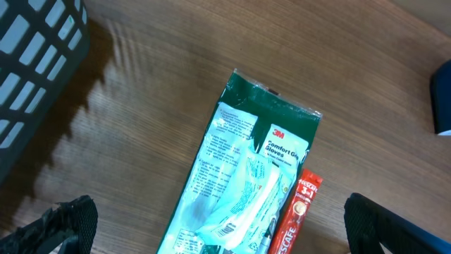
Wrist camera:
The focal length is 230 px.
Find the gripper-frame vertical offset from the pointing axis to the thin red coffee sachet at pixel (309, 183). It's 5.0 inches down.
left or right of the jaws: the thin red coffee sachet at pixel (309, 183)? Right, judging by the image.
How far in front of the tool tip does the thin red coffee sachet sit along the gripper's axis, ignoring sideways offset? Approximately 6.7 inches.
